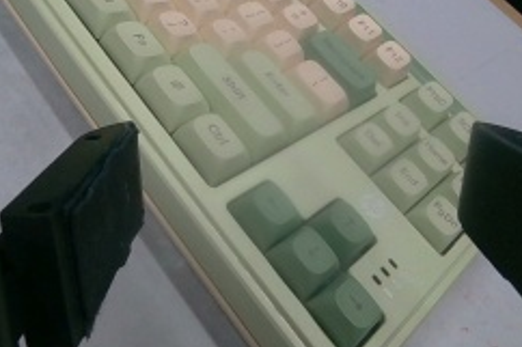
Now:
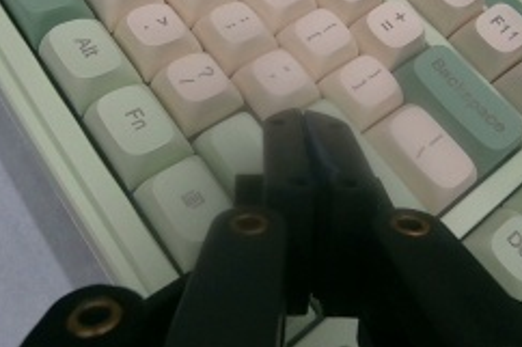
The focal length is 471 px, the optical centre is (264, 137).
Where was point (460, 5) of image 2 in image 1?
[339, 12]
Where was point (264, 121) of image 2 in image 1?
[220, 53]
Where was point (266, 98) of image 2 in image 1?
[220, 42]
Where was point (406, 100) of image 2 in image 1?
[306, 58]
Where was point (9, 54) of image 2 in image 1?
out of view
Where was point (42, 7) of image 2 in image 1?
out of view
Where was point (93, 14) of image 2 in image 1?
out of view
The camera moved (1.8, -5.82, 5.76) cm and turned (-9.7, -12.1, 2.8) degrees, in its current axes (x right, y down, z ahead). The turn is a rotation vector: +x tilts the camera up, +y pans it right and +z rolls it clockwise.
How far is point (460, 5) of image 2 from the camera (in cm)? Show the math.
Same point in image 1: (339, 12)
Lens distortion: small
Corrected for the turn = (339, 12) rotated by (9.7, 12.1, -2.8) degrees = (446, -96)
Disparity in y = -96 - 5 = -101 px
Pixels from centre = -96 - 137 = -233 px
Depth = (focal length × move down - pixels from centre × move ahead) / disparity = (471 × (-5.82) - (-233) × 5.76) / (-101) = (-2741.22 - (-1342.08)) / (-101) = -1399.14 / (-101) = 13.9 cm
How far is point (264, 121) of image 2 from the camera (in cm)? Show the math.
Same point in image 1: (220, 53)
Lens distortion: small
Corrected for the turn = (220, 53) rotated by (9.7, 12.1, -2.8) degrees = (314, -33)
Disparity in y = -33 - 121 = -154 px
Pixels from centre = -33 - 137 = -170 px
Depth = (focal length × move down - pixels from centre × move ahead) / disparity = (471 × (-5.82) - (-170) × 5.76) / (-154) = (-2741.22 - (-979.2)) / (-154) = -1762.02 / (-154) = 11.4 cm
